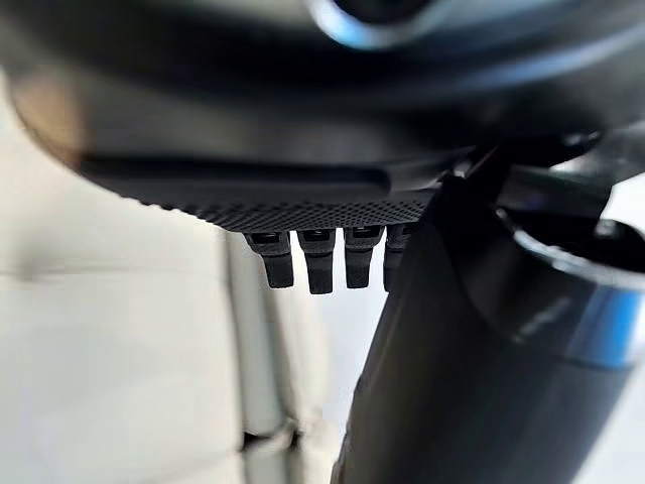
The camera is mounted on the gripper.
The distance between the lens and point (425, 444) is 0.067 meters.
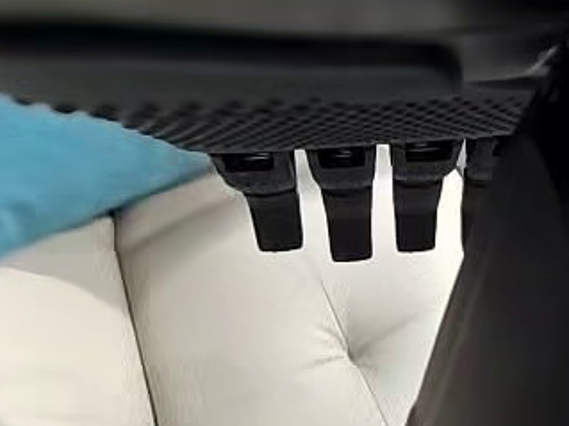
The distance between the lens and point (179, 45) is 0.063 meters.
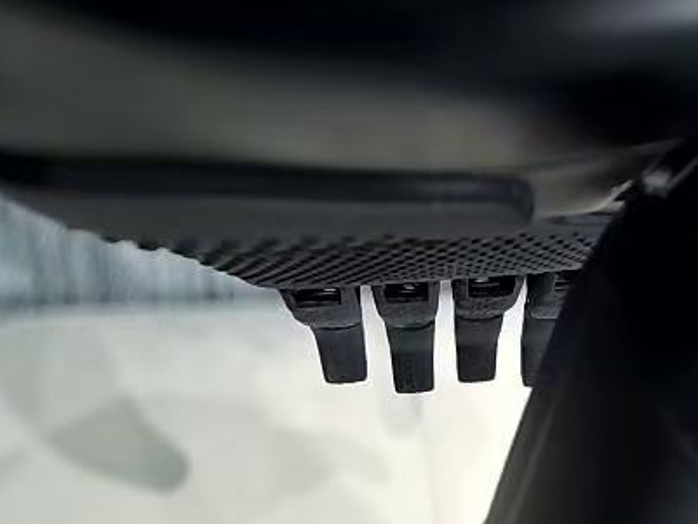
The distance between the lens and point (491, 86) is 0.051 meters.
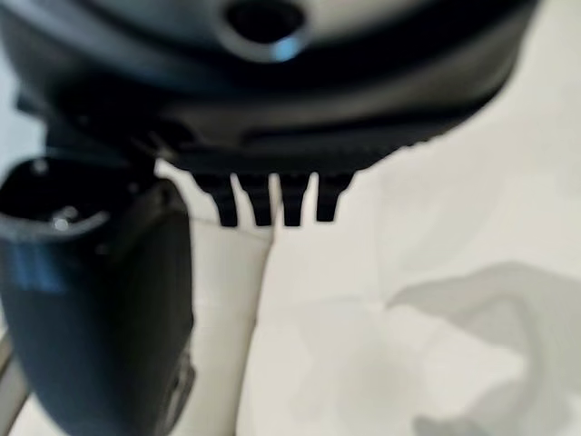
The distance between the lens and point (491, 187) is 0.251 meters.
